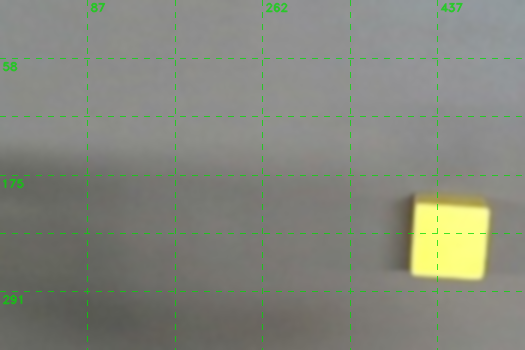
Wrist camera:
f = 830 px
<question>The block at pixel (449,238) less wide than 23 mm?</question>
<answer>No.</answer>
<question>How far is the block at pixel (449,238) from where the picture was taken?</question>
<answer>Roughly 546 mm.</answer>
